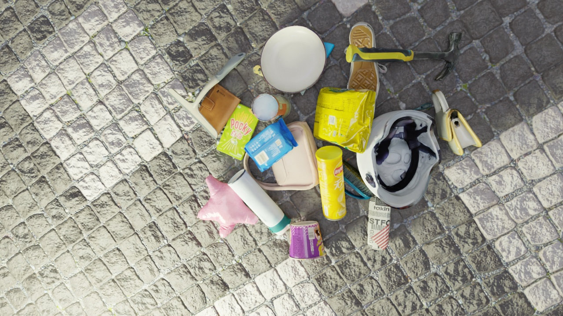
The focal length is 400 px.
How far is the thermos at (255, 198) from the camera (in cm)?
119.3
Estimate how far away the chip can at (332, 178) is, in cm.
112.3
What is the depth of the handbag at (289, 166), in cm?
118.5
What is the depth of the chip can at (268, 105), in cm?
109.0
